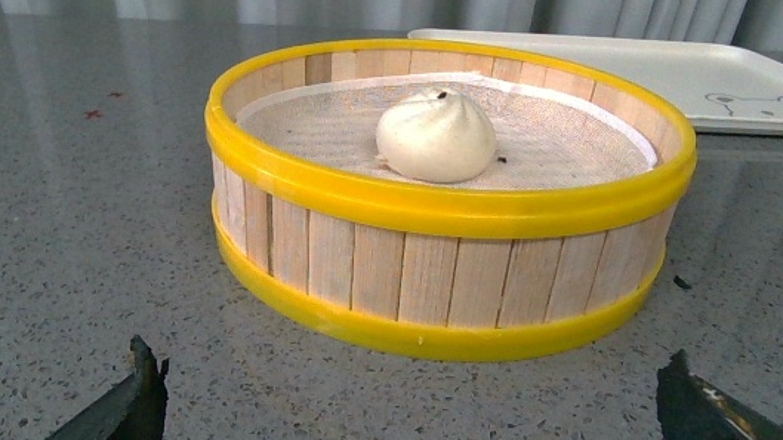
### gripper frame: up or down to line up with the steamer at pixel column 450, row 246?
Down

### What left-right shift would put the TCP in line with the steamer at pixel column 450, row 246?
Right: 2.3 cm

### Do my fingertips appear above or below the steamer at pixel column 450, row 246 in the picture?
Below

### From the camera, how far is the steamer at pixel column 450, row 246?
19.1 cm

